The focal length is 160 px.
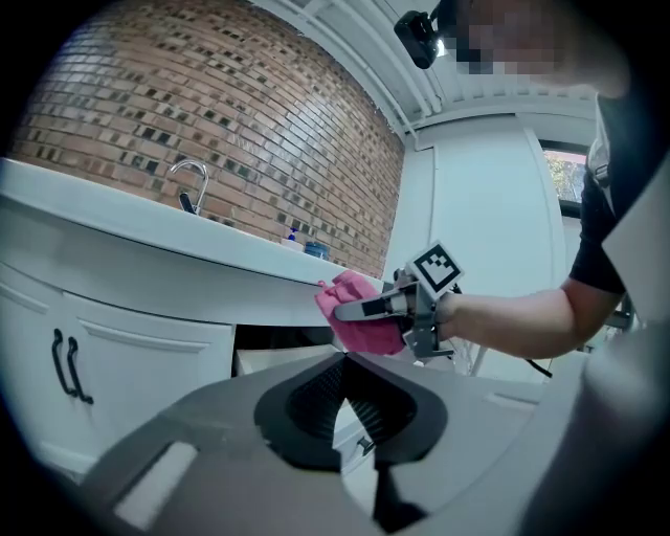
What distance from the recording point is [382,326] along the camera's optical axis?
0.717ft

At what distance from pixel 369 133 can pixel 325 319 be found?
1.46 metres

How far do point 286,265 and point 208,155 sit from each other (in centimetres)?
66.8

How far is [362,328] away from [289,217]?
690 millimetres

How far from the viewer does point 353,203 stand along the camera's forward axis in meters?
1.04

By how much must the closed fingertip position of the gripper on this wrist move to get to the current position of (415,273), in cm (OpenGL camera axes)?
(9.1, 4.9, -8.3)

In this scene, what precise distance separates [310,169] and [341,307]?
840 millimetres

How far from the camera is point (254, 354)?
28.3 cm

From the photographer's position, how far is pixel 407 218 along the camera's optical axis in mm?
1352

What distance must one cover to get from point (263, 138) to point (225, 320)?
81.3 cm

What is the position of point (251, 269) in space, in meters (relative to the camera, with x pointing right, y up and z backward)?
(-0.124, 0.001, -0.210)

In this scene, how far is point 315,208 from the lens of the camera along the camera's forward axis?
84.4 centimetres

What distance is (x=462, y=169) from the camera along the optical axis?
1.06 m

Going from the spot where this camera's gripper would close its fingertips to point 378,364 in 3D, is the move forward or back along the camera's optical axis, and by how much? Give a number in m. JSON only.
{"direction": "back", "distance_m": 0.024}

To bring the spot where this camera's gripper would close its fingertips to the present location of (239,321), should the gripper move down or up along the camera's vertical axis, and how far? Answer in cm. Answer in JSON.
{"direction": "down", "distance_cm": 3.4}

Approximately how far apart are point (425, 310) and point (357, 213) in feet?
3.31

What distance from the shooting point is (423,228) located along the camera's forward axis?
1.24 metres

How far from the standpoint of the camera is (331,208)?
92.0cm

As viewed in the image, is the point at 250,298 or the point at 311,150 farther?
the point at 311,150

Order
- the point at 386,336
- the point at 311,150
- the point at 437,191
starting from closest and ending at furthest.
the point at 386,336
the point at 311,150
the point at 437,191

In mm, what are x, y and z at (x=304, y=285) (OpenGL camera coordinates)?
(-69, -30, -312)

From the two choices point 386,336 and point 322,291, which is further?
point 322,291

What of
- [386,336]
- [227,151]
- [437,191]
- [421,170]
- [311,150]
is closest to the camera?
[386,336]

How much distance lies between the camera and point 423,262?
0.637ft

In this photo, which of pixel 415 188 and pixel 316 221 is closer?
pixel 316 221

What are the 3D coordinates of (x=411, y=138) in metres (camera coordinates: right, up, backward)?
(0.879, 1.578, -1.465)

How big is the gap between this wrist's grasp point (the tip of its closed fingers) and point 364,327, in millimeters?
124
